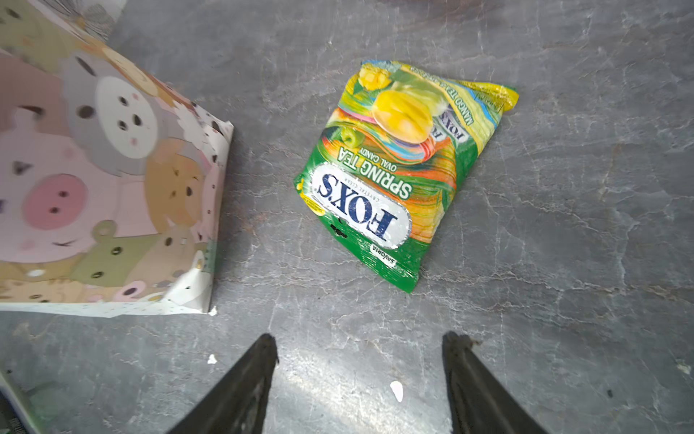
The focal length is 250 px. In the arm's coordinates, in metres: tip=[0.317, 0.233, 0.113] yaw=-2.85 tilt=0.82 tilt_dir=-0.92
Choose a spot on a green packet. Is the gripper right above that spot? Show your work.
Green packet: at (410, 127)
Going straight down, the gripper lands at: (401, 317)
Offset right in the picture ≈ 0.021 m
Offset up in the picture ≈ 0.125 m
Picture right, in the arm's axes = (cos(yaw), sin(yaw)) = (cos(-2.85), sin(-2.85)) = (-0.958, -0.287)
Picture up, in the arm's axes = (-sin(yaw), cos(yaw)) = (0.287, -0.958)
Move = offset right × picture right + offset up × picture up = 0.021 × (-0.958, -0.287) + 0.125 × (0.287, -0.958) = (0.016, -0.126) m
Goal = tip + move = (0.317, 0.233) + (0.016, -0.126) = (0.333, 0.107) m
Length of the move = √(0.016² + (-0.126)²) = 0.127 m
Lined up (within 0.02 m)? 0.127 ≥ 0.02, so no
